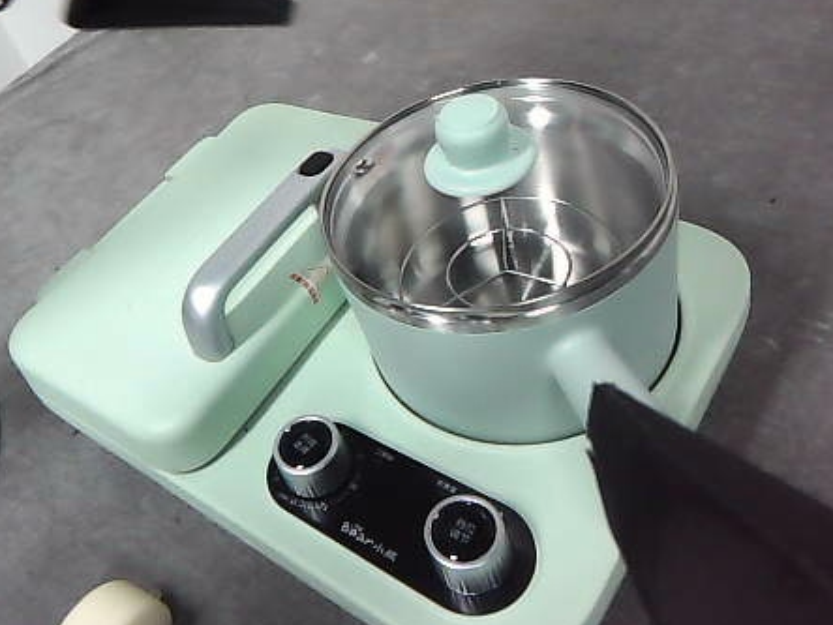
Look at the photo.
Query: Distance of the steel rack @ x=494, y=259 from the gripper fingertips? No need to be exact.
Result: 0.30 m
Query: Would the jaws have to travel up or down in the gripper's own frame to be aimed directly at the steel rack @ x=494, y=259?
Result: down
